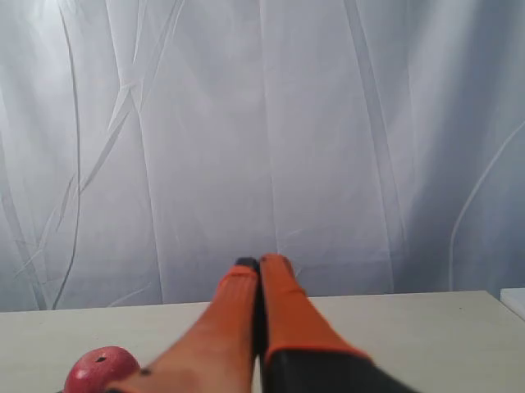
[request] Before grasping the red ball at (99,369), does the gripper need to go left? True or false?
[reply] true
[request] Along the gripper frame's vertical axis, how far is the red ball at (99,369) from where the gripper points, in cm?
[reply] 26.2 down
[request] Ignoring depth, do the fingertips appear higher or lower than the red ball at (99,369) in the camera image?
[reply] higher
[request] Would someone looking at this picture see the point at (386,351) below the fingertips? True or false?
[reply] true
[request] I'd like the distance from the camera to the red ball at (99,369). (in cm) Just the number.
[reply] 42.5
